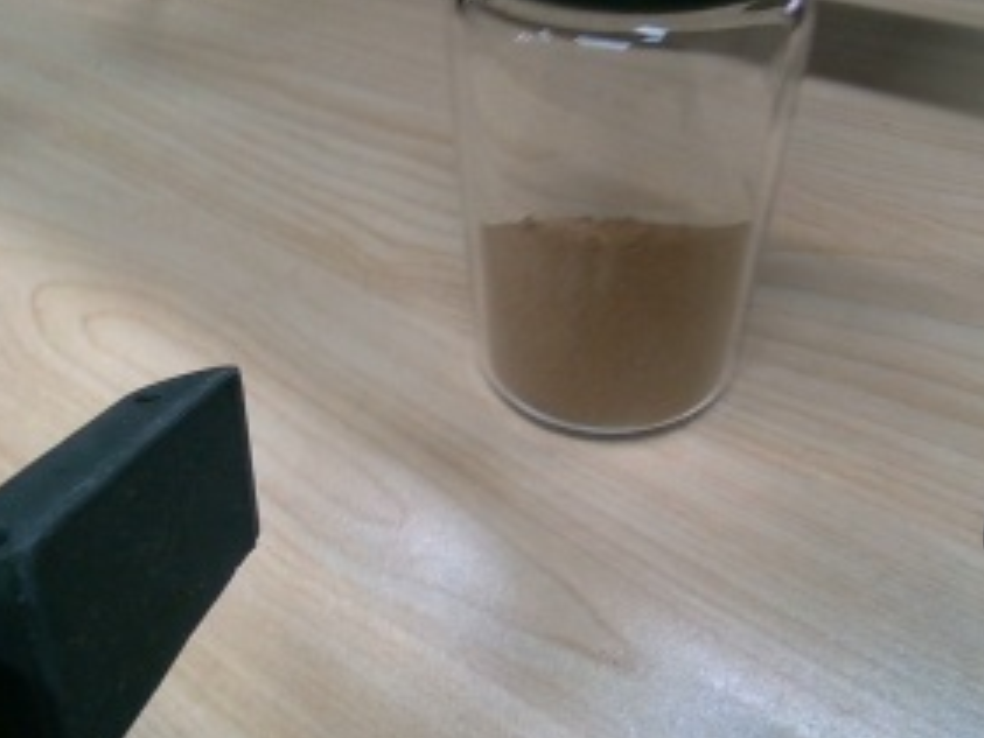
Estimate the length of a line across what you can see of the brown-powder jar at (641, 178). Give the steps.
Real span ≈ 4.4 cm
Opposite edges: (460, 178), (775, 178)
Span in the image = 775 - 460 = 315 px
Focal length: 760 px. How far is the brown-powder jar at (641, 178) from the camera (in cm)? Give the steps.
Depth = focal length · real span / span in the image = 760 · 4.4 / 315 = 10.6 cm
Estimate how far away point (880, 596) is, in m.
0.107
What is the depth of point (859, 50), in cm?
23.7
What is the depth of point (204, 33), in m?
0.260
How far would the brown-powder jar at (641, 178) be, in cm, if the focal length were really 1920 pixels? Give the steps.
Depth = focal length · real span / span in the image = 1920 · 4.4 / 315 = 26.8 cm
